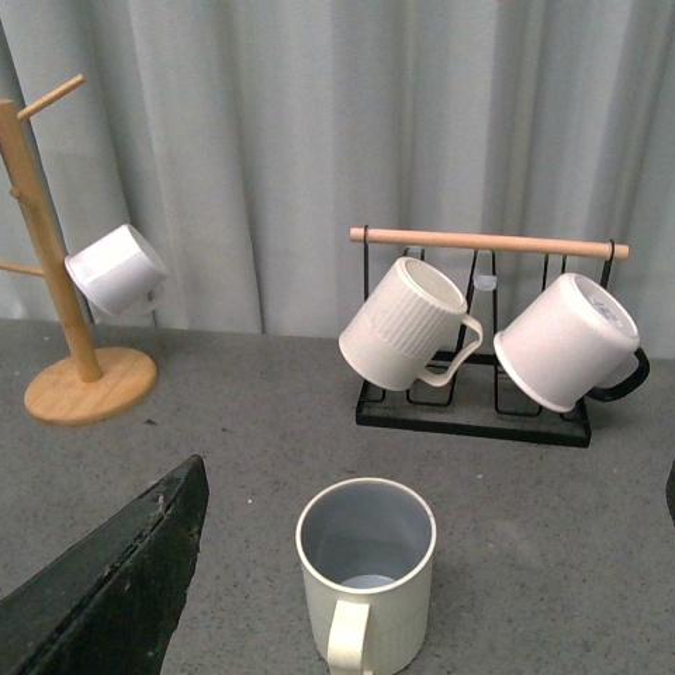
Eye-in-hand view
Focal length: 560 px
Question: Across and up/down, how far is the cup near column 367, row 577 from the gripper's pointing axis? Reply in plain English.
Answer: The gripper should go 1.8 cm to the left and 27.8 cm down.

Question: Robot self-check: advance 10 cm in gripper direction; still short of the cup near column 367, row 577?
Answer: Yep.

